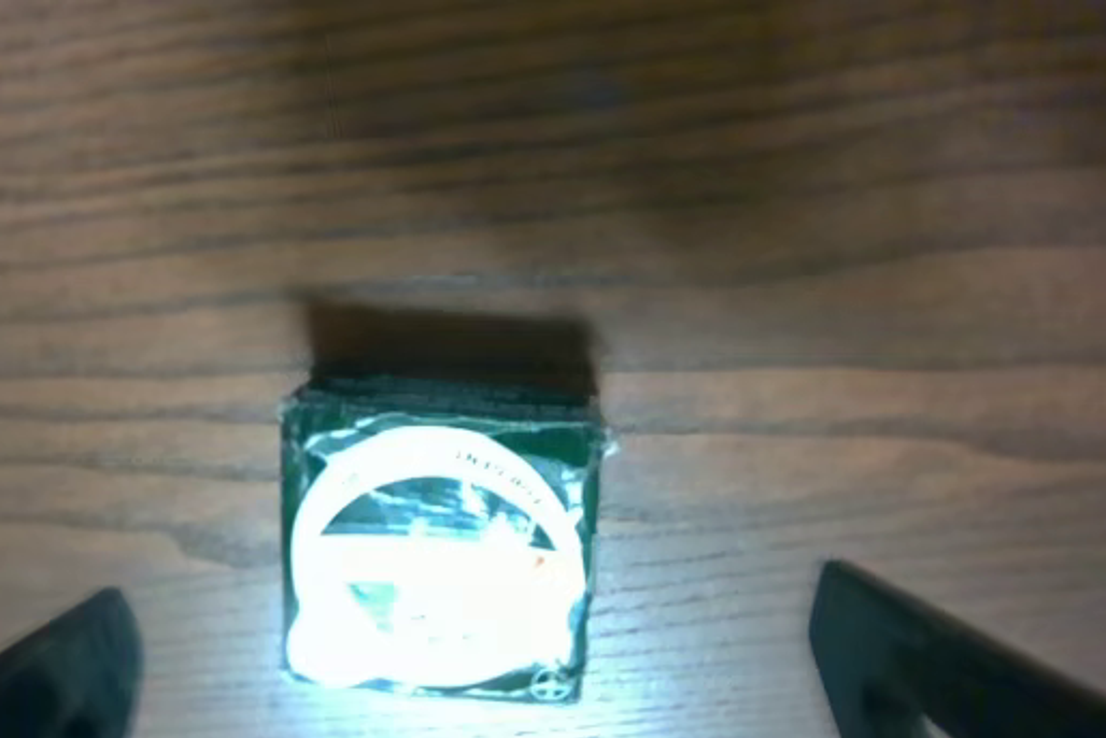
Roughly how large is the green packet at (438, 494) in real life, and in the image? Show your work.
Physical size ≈ 6.3 cm
Edges: (421, 694), (448, 383)
Apparent size = √((448 − 421)² + (694 − 383)²) = 312 px
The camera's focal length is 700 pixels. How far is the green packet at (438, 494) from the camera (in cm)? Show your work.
Distance from the camera = focal length × physical size / apparent size = 700 × 6.3 / 312 = 14.1 cm
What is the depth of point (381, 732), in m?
0.173
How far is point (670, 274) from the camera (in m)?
0.146
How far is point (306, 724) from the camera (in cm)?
17.4
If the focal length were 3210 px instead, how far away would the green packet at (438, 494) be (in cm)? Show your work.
Distance from the camera = focal length × physical size / apparent size = 3210 × 6.3 / 312 = 64.8 cm
